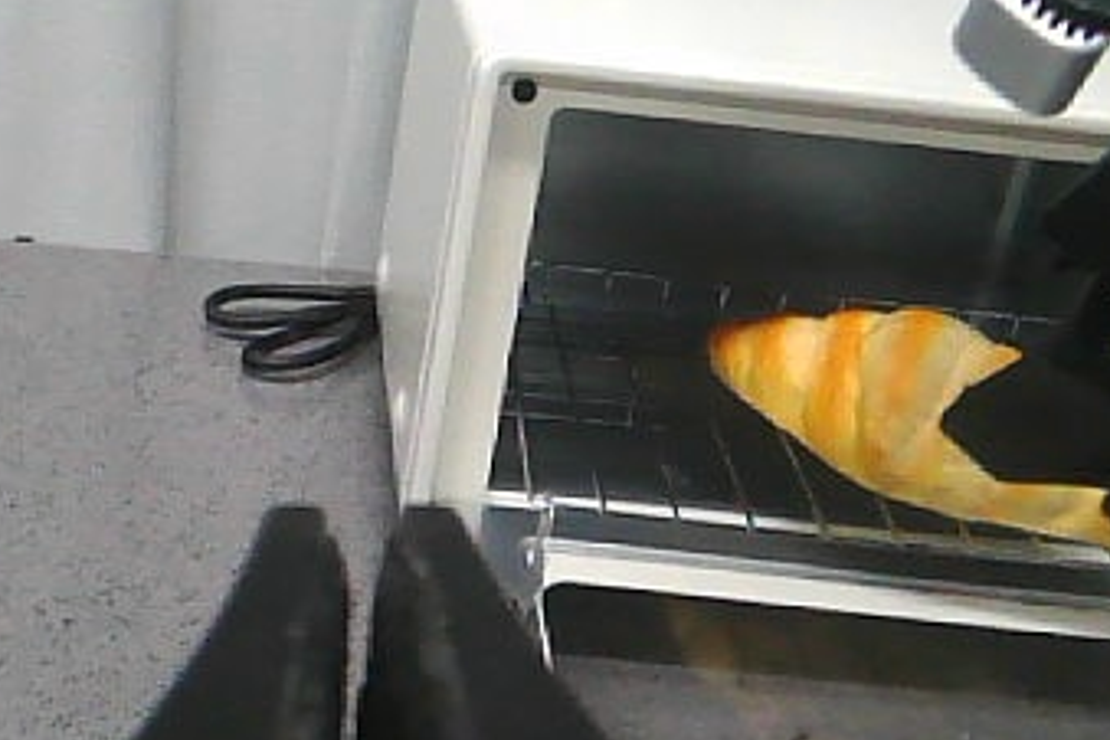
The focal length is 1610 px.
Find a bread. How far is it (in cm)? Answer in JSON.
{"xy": [859, 384], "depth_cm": 50.5}
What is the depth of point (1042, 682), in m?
0.549
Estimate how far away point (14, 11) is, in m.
0.753
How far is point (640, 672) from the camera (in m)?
0.527
